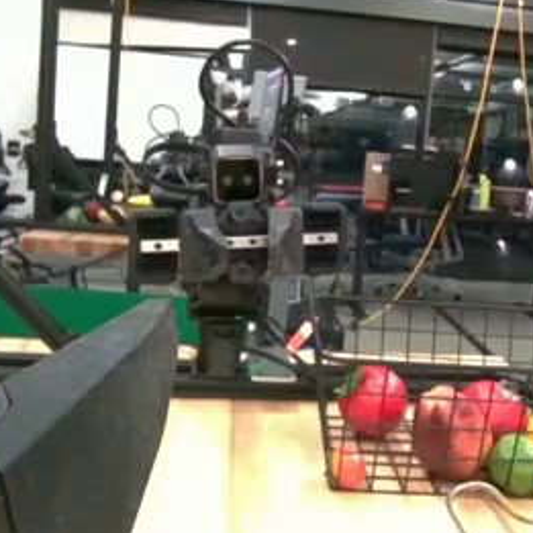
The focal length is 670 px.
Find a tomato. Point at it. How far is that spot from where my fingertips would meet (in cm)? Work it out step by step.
Where the fingertips would meet: pixel (394, 333), depth ≈ 10.9 cm
Tomato: pixel (370, 403), depth ≈ 64.2 cm
Ahead = object depth - fingertip depth = 64.2 - 10.9 = 53.3 cm
Right of the fingertips ≈ 2.9 cm
Down from the fingertips ≈ 15.9 cm
Distance = √(ahead² + right² + down²) = √(53.3² + 2.9² + 15.9²) = 55.7 cm
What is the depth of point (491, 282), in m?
4.86
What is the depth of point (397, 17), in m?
4.72
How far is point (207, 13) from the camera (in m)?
4.64
